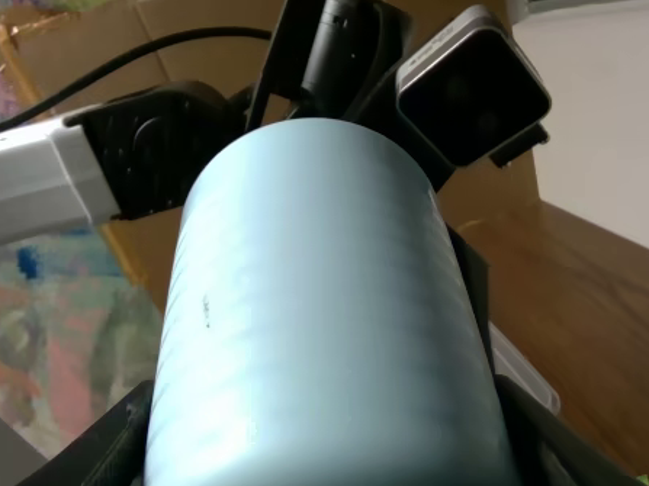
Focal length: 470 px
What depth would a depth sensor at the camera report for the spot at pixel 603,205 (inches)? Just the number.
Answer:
31.3
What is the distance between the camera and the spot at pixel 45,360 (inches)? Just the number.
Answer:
36.4
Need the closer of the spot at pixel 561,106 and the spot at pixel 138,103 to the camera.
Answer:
spot at pixel 138,103
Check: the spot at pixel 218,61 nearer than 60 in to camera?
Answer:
Yes.
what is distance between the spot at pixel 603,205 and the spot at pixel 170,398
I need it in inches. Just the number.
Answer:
34.8
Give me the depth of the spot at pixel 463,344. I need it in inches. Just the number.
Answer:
3.2
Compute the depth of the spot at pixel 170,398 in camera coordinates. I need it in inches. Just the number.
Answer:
2.9
